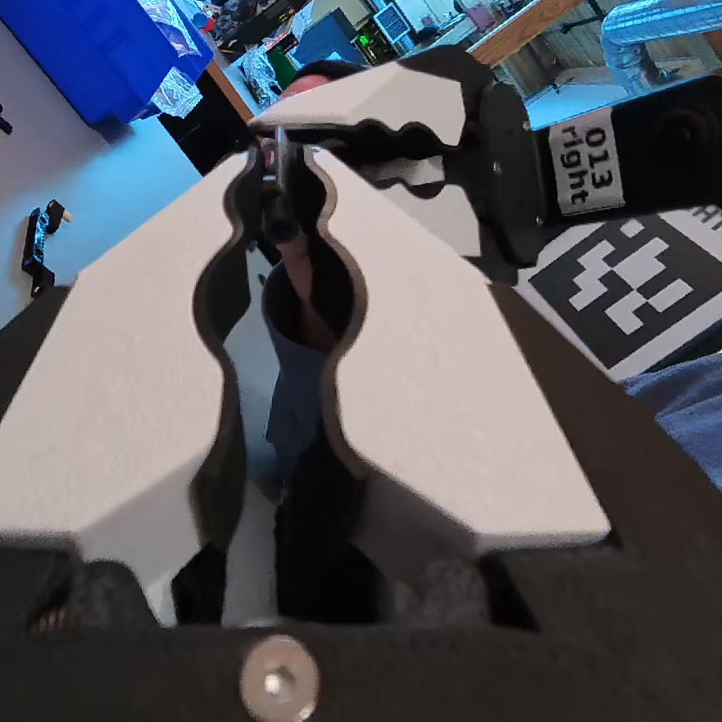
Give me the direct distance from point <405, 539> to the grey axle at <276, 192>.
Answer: 7.7 cm
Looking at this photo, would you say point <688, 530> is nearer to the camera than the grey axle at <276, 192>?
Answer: yep
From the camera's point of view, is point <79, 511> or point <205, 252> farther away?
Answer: point <205, 252>
